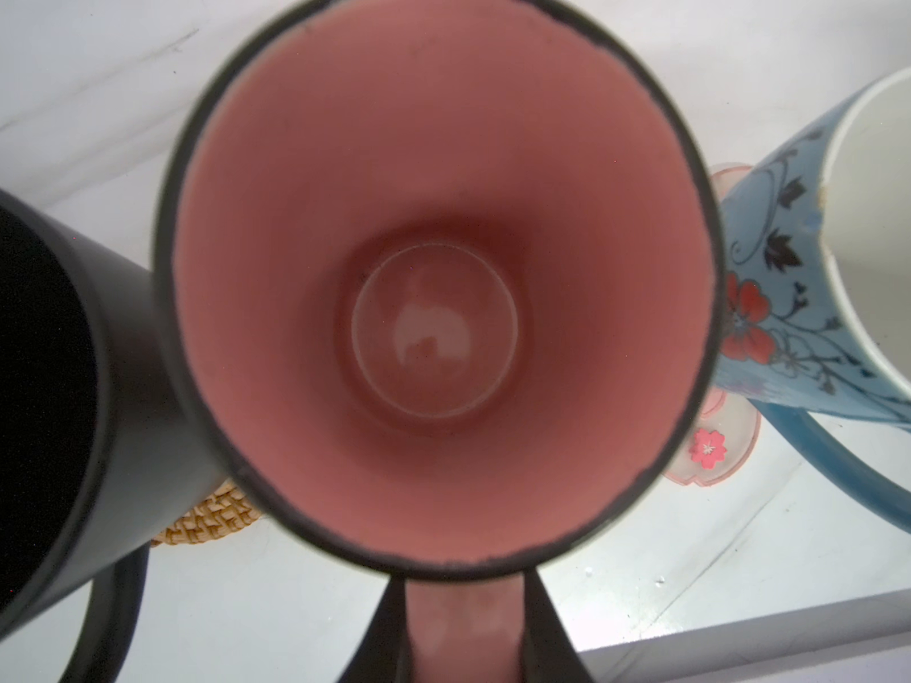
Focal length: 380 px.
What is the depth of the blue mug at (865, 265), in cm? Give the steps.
True size: about 12.4 cm
Edges: (865, 88), (865, 505)
Apparent size = 505 - 88 = 417 px
Depth = focal length * true size / apparent size = 380 * 12.4 / 417 = 11.3 cm
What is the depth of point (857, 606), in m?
0.18
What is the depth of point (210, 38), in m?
0.19
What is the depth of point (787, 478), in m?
0.18
